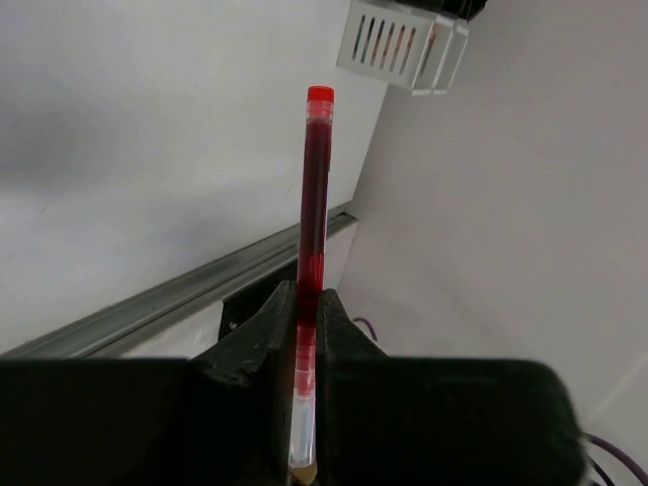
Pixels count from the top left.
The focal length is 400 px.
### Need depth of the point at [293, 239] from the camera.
64.4 cm

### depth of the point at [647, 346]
61.6 cm

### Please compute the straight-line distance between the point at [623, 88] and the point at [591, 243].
22.7 cm

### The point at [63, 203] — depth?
27.6 cm

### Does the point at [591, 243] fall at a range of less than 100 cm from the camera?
yes

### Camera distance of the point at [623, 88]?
55.2 cm

